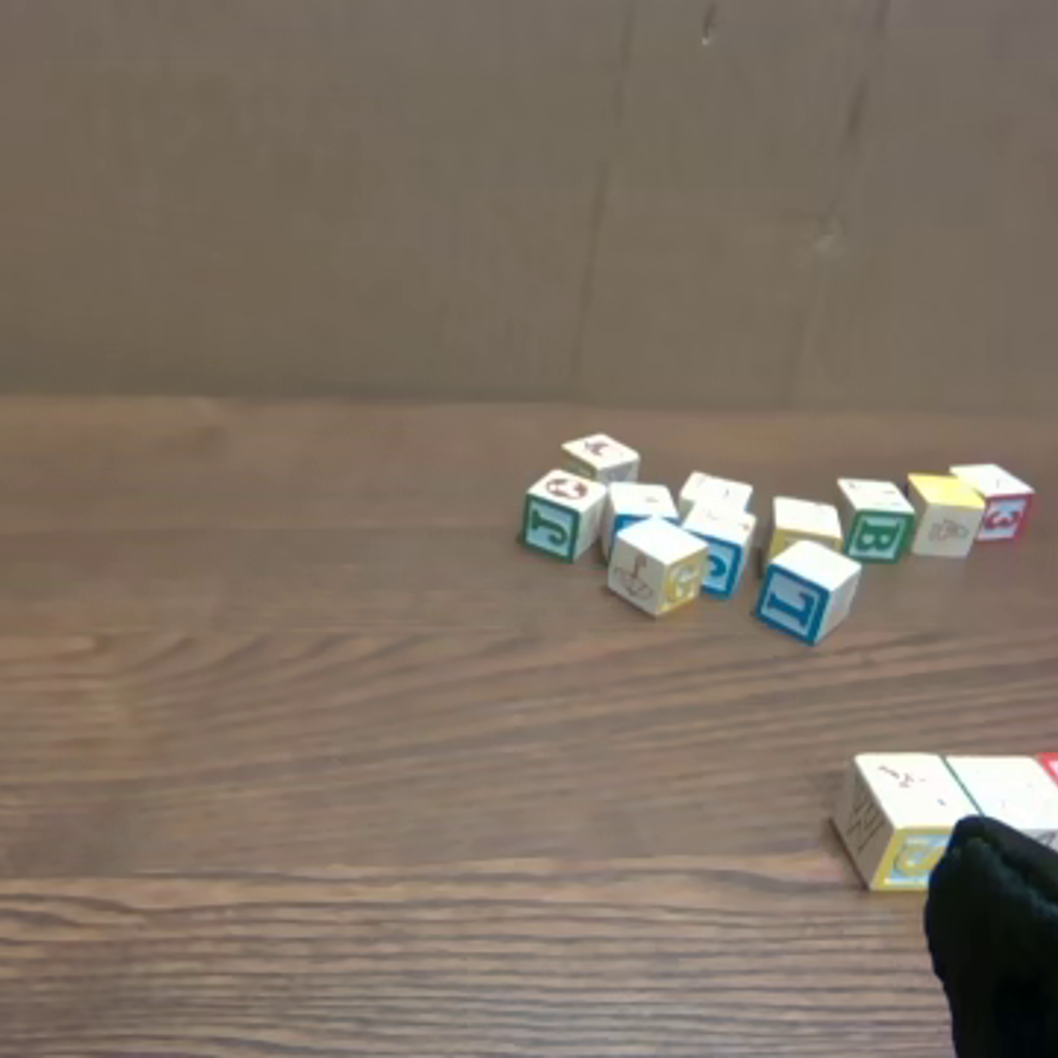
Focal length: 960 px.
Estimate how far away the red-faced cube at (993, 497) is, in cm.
49.3
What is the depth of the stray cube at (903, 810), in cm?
28.9
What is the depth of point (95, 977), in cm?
26.0
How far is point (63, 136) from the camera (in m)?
0.539
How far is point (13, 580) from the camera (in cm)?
42.2
